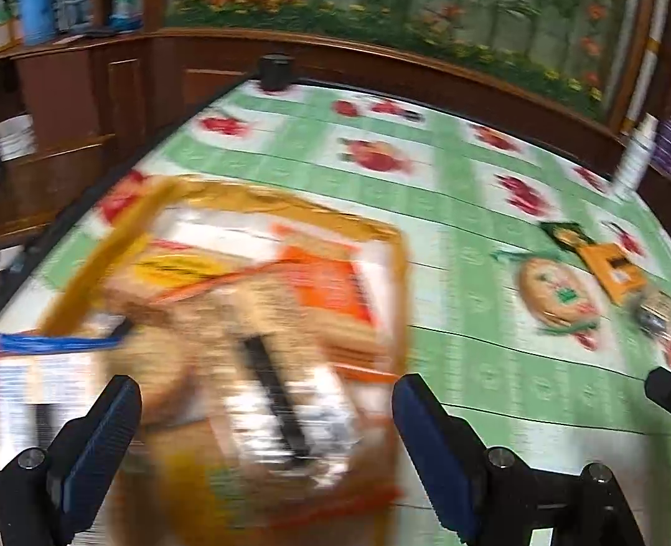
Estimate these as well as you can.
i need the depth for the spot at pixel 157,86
121.0 cm
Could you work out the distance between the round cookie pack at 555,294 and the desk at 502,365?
9.0 cm
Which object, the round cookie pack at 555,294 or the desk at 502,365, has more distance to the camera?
The round cookie pack
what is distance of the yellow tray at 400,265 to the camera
25.4 cm
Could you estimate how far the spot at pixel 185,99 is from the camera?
124.2 cm
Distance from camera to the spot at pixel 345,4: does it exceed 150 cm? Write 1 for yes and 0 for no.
0
